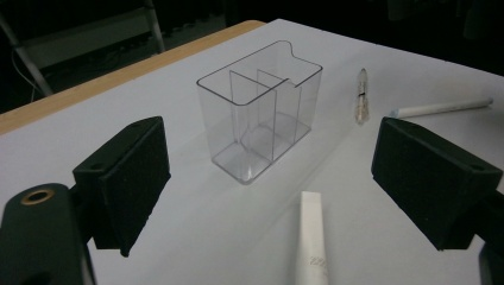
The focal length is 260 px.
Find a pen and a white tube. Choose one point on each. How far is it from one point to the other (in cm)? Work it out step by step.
Pen: at (361, 109), depth ≈ 35.1 cm
White tube: at (310, 265), depth ≈ 18.9 cm
Offset across the image ≈ 17.2 cm
Depth offset = 35.1 - 18.9 = 16.2 cm
Distance = sqrt(offset across the image^2 + depth offset^2) = sqrt(17.2^2 + 16.2^2) = 23.6 cm
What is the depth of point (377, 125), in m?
0.339
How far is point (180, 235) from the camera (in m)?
0.234
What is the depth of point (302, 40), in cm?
54.6
